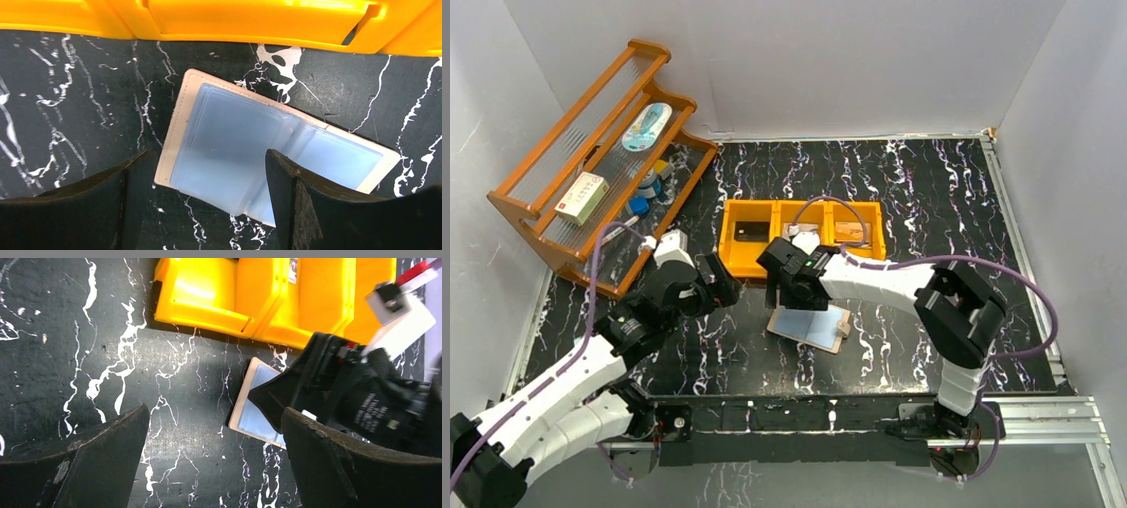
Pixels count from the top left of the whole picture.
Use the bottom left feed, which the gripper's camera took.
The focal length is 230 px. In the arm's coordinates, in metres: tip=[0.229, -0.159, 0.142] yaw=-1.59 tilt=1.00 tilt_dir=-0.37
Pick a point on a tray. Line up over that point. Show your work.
Tray: pixel (224, 295)
Spot straight below the gripper: (161, 403)
Offset right in the image: about 0.078 m
Offset up in the image: about 0.143 m
Image right, in the arm's axes = (cos(yaw), sin(yaw)) = (cos(-1.59), sin(-1.59)) = (-0.019, -1.000)
Image up, in the arm's axes = (-sin(yaw), cos(yaw)) = (1.000, -0.019)
Move = offset right * image right + offset up * image up = 0.078 * (-0.019, -1.000) + 0.143 * (1.000, -0.019) = (0.142, -0.081) m
New position = tip + move = (0.229, -0.159) + (0.142, -0.081) = (0.371, -0.240) m
Distance to move = sqrt(0.142^2 + (-0.081)^2) = 0.163 m
Lined up before moving (within 0.02 m)? 0.163 >= 0.02, so no
